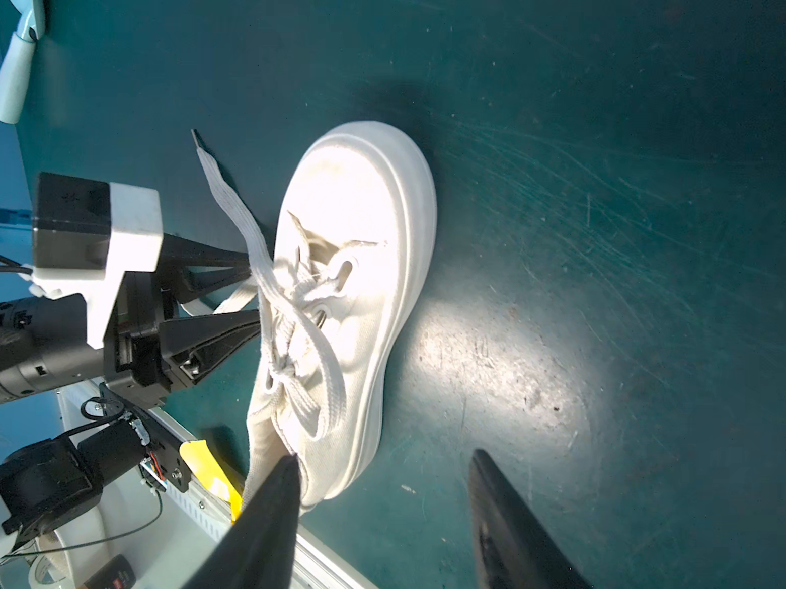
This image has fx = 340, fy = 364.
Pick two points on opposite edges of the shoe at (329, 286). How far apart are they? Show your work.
Physical size: about 21.1 cm
Opposite edges: (313, 145), (353, 481)
Apparent size = sqrt((353 - 313)^2 + (481 - 145)^2) = 338 px
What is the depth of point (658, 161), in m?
0.15
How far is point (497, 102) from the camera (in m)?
0.17
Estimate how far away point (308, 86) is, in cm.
22.2
